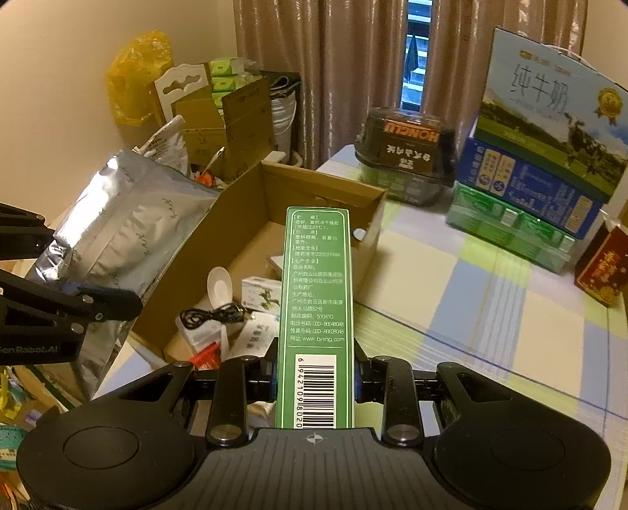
For this image, is the camera closer to the checked table at (497, 309) or not, when compared with pixel (149, 255)? (yes/no)
no

For this image, is the camera closer to pixel (379, 38) or not, when compared with pixel (346, 112)? (yes/no)
yes

For this image, is the camera closer to the long green box at (316, 300) or not, when compared with pixel (118, 103)? (yes/no)
yes

For this image, is the camera closer to pixel (286, 176) or not, when compared with pixel (406, 190)? (yes/no)
yes

Say the depth of pixel (379, 396). (Unit: centimetres)
9.3

Distance of the checked table at (497, 309) relative to the long green box at (316, 300), in centimetres?
43.1

How long would a straight line from pixel (346, 112) to pixel (379, 396) be, in centimetres?
169.0

